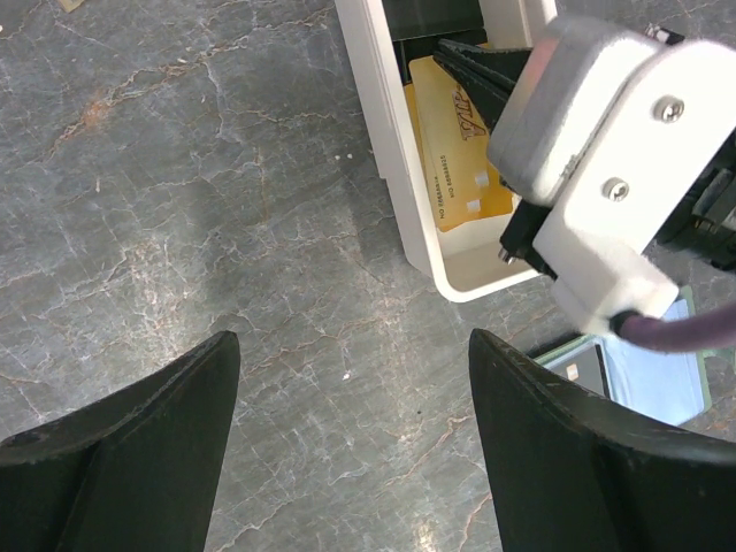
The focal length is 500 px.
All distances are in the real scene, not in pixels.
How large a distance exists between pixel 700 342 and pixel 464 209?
20.5 cm

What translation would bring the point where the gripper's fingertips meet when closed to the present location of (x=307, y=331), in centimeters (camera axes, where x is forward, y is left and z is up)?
(14.7, 3.1, -1.4)

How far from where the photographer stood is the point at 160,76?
0.843 ft

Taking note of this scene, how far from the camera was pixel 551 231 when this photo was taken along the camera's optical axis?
0.125 meters

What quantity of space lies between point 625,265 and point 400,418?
0.230 meters

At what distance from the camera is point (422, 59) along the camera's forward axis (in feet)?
0.912

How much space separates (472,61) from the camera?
230 millimetres

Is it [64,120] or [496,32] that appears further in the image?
[496,32]

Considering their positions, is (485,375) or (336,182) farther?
(336,182)

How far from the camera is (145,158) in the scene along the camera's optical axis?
260mm

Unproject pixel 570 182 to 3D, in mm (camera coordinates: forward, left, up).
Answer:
(120, -49, 23)

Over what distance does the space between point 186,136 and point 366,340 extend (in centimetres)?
15.6

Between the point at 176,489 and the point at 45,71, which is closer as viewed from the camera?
the point at 176,489

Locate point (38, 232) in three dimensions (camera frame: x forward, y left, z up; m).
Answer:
(0.250, 0.169, 0.022)

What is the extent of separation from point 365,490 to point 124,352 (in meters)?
0.171

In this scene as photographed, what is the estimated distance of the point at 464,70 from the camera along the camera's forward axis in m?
0.236

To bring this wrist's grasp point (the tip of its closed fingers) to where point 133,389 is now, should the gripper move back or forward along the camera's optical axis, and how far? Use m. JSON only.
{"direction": "back", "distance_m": 0.052}

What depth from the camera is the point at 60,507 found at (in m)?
0.059

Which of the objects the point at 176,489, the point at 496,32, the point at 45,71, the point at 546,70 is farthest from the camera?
the point at 496,32

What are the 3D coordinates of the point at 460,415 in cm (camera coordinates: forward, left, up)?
(33.2, -6.1, -9.3)

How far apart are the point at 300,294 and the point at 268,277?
2.1 cm

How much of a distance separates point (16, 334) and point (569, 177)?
0.272 metres

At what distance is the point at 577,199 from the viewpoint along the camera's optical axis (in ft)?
0.396

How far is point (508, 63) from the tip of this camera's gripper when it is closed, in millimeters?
139

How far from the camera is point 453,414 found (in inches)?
13.01

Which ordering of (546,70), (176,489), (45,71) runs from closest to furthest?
(176,489) < (546,70) < (45,71)

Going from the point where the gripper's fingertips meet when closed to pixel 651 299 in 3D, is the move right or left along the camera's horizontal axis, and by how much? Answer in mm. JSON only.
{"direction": "right", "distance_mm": 67}
